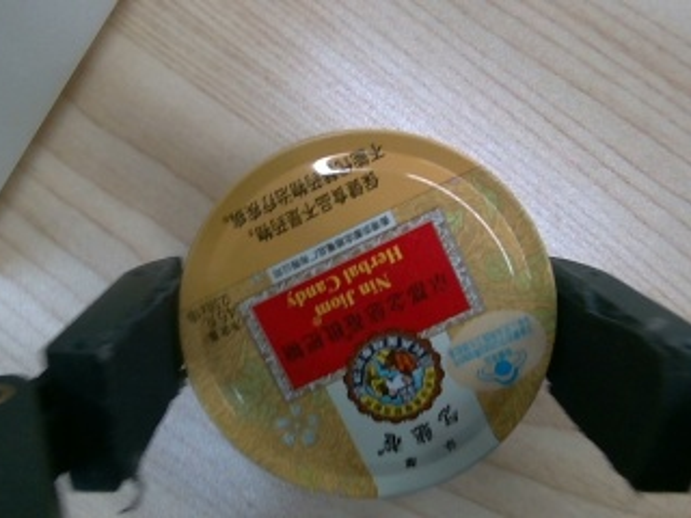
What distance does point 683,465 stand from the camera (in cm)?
6.9

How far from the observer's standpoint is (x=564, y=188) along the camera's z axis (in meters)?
0.109

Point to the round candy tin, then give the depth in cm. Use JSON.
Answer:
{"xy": [366, 324], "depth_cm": 7.6}

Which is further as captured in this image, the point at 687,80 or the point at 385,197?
the point at 687,80

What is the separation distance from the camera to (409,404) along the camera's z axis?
7.8cm

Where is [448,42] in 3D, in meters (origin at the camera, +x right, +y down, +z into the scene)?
(0.022, -0.048, 0.104)

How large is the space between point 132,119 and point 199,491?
89 mm

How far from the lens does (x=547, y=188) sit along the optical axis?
0.356ft

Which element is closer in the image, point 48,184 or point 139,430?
point 139,430

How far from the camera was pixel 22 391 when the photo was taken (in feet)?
0.197

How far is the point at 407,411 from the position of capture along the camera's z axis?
0.256ft

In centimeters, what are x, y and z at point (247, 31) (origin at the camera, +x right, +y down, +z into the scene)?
(-2.2, -5.0, 10.1)

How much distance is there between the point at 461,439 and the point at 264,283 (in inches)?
1.64

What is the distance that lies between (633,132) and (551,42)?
0.090 feet

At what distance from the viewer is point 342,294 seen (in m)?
0.076

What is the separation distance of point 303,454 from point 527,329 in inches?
1.68

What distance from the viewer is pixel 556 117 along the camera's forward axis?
0.350 ft
